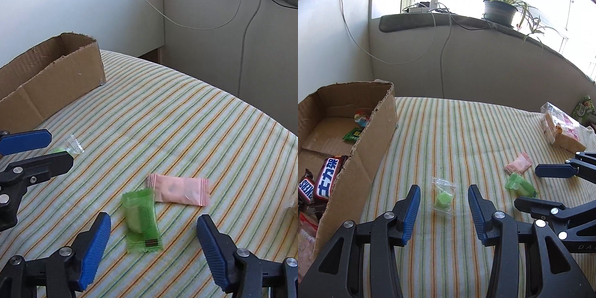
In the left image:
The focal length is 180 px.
please estimate depth for the green wrapped sweet seen at (142, 220)
121mm.
The striped cloth seen at (208, 127) and the pink wrapped sweet seen at (179, 189): which one is nearer to the camera?
The pink wrapped sweet.
I'm curious how wide the pink wrapped sweet seen at (179, 189) is.
20mm.
Looking at this picture, how long is the pink wrapped sweet seen at (179, 189)?
45mm.
Distance between the green wrapped sweet seen at (142, 220) and the pink wrapped sweet seen at (179, 189) please
36mm.
